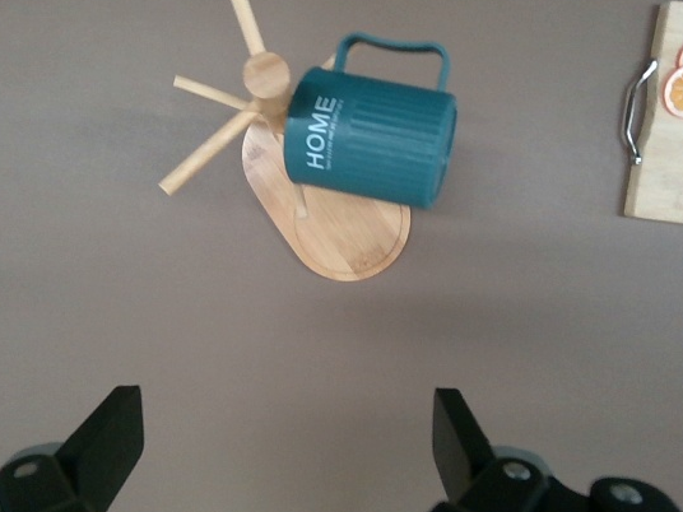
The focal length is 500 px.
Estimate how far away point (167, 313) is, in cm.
55.9
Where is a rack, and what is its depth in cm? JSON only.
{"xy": [342, 240], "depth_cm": 54.9}
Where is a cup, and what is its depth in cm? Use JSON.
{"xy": [372, 136], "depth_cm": 29.7}
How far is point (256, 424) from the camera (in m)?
0.574
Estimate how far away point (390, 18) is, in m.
0.540
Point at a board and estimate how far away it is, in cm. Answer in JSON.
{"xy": [678, 149], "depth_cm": 54.6}
